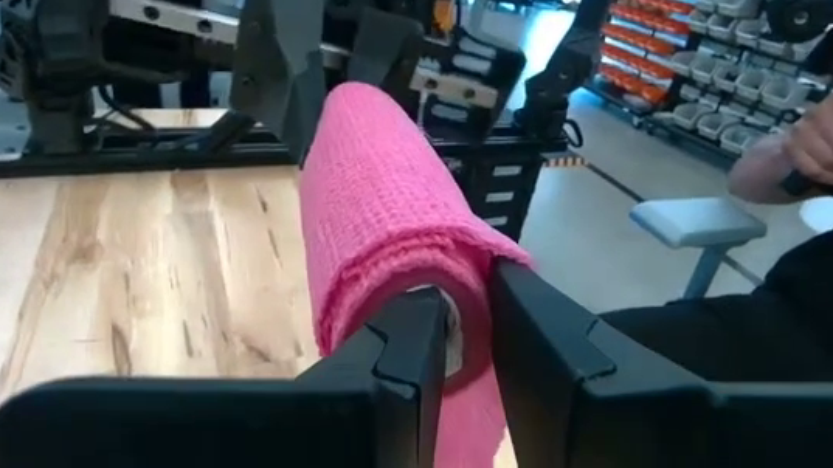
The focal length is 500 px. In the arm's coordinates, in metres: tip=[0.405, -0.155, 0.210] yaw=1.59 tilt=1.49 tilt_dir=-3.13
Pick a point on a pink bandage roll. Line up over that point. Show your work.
Pink bandage roll: pixel (396, 234)
Where the gripper would land: (469, 281)
Error right in the image: about -0.017 m
Error up in the image: about -0.010 m (as if seen from straight overhead; perspective puts the point's pixel above the landing spot)
Image right, in the arm's axes = (cos(yaw), sin(yaw)) = (cos(1.59), sin(1.59)) = (-0.019, 1.000)
Image up, in the arm's axes = (-sin(yaw), cos(yaw)) = (-1.000, -0.019)
Move = error right * image right + error up * image up = -0.017 * (-0.019, 1.000) + (-0.010) * (-1.000, -0.019) = (0.010, -0.017) m
Goal = tip + move = (0.405, -0.155) + (0.010, -0.017) = (0.415, -0.172) m
Distance to move = sqrt(0.010^2 + (-0.017)^2) = 0.01972 m
Lined up already (within 0.02 m)? 0.01972 < 0.02, so yes
